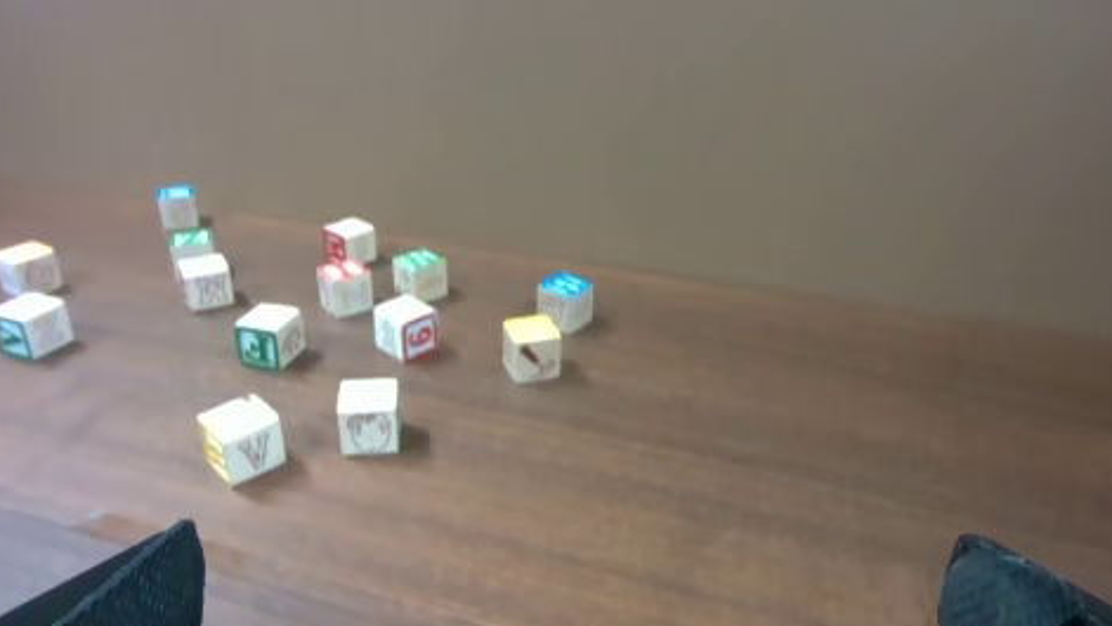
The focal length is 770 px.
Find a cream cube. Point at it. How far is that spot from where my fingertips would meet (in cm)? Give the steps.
Where the fingertips would meet: at (572, 571), depth: about 9.5 cm
Cream cube: at (241, 424), depth: about 38.2 cm
Forward = object depth - fingertip depth = 38.2 - 9.5 = 28.7 cm
Right of the fingertips: about -16.6 cm
Down from the fingertips: about 3.2 cm
Straight-line distance = sqrt(forward^2 + right^2 + down^2) = sqrt(28.7^2 + (-16.6)^2 + 3.2^2) = 33.3 cm
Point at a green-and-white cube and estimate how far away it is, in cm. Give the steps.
Location: (31, 320)
Opposite edges: (19, 296), (43, 355)
Size in the image = sqrt((43 - 19)^2 + (355 - 296)^2) = 64 px
Physical size: about 4.1 cm
Distance from the camera = focal length * physical size / size in the image = 770 * 4.1 / 64 = 49.3 cm
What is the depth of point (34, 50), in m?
0.73
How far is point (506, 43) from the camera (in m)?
0.60
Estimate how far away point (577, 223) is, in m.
0.65
